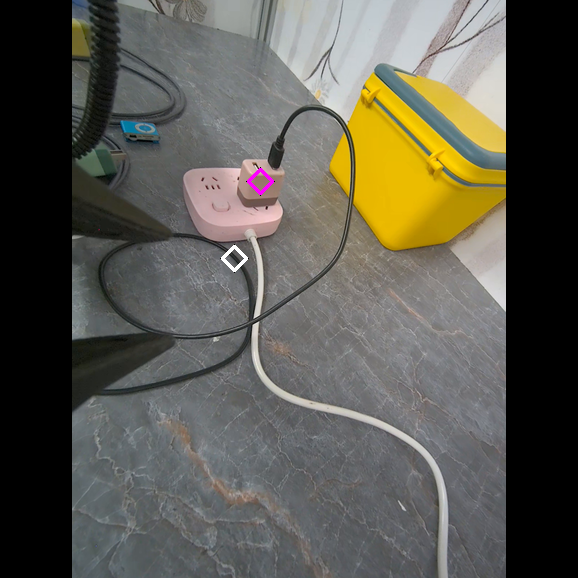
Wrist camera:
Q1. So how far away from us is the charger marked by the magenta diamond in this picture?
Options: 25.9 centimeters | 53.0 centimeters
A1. 25.9 centimeters

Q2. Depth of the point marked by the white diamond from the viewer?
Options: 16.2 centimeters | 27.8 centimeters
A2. 27.8 centimeters

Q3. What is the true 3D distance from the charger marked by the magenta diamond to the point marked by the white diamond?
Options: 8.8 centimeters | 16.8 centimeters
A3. 8.8 centimeters

